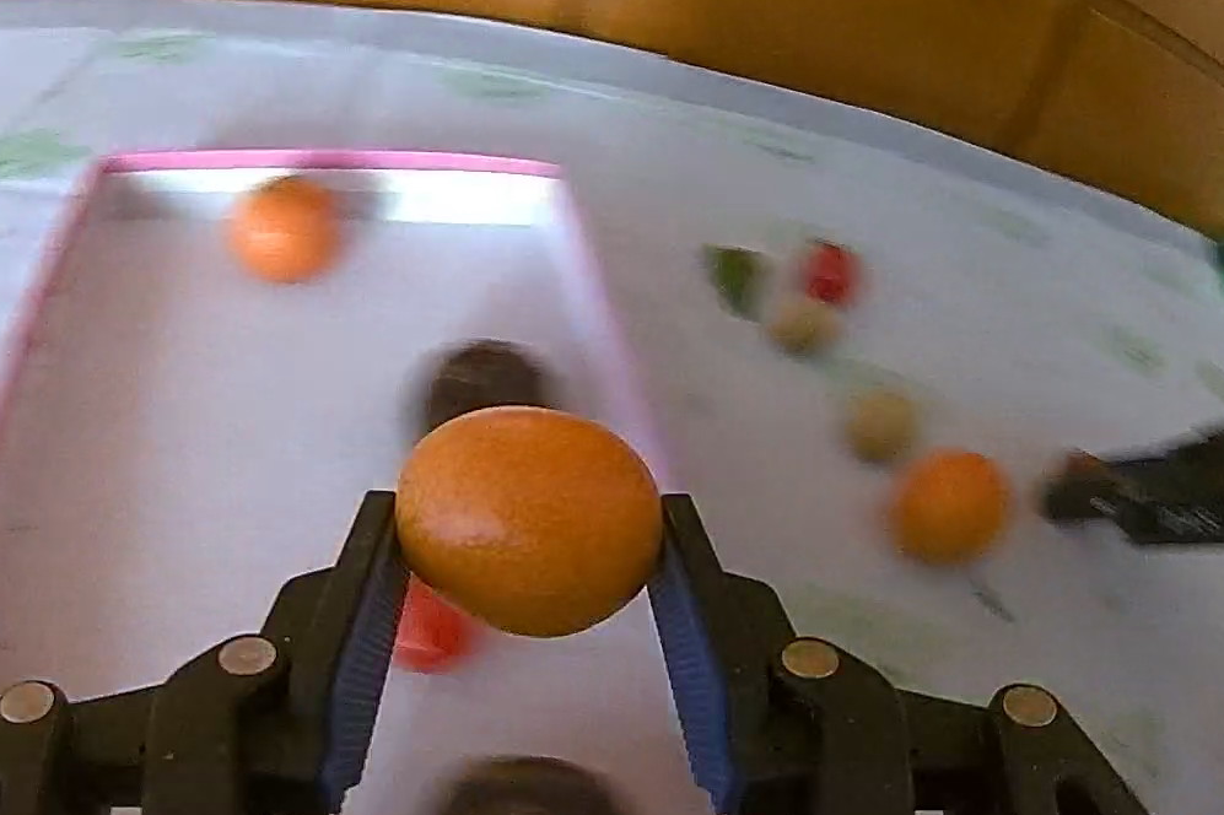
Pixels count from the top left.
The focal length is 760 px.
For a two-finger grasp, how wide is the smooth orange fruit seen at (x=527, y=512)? 39 millimetres
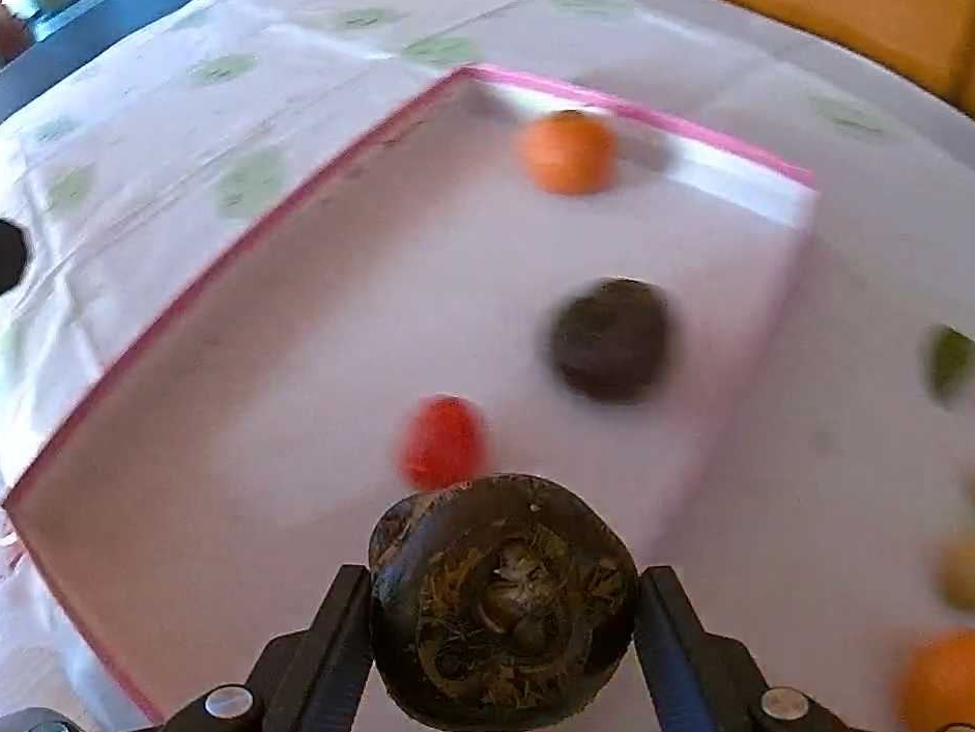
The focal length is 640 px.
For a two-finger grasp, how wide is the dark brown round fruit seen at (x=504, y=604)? 47 millimetres
